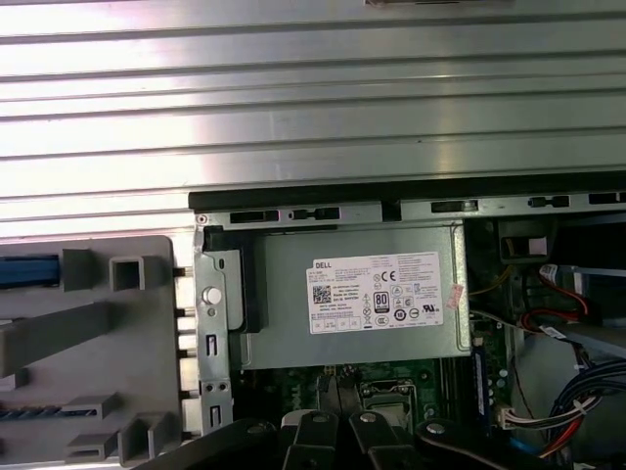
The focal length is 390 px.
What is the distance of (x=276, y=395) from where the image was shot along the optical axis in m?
0.355

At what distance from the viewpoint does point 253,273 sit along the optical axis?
213mm

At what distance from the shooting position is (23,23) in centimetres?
37.8

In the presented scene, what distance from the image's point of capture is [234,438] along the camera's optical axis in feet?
0.325

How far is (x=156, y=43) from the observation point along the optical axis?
1.251ft

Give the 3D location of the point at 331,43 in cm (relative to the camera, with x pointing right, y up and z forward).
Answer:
(1.8, 19.6, 38.5)

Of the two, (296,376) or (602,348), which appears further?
(296,376)

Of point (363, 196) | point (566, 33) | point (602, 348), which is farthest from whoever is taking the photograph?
point (566, 33)

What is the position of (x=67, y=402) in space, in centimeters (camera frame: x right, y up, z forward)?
(-23.3, -15.5, 36.3)

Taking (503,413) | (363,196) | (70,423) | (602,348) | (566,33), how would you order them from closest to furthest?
(363,196), (602,348), (503,413), (70,423), (566,33)

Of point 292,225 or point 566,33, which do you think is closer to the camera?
point 292,225

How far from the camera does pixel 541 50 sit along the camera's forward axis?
0.389 meters

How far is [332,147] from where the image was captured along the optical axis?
384mm

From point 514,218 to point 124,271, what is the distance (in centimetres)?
31.0

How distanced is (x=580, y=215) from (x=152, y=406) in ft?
1.265

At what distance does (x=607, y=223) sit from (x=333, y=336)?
20.0 cm

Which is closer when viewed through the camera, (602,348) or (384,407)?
(602,348)

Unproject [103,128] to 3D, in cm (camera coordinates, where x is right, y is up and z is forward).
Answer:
(-20.7, 10.9, 37.9)

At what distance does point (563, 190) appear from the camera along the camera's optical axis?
0.217 metres

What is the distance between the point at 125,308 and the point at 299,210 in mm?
248

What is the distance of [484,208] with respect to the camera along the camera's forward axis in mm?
216

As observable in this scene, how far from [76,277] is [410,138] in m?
0.341

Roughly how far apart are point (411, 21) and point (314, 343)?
0.340 metres
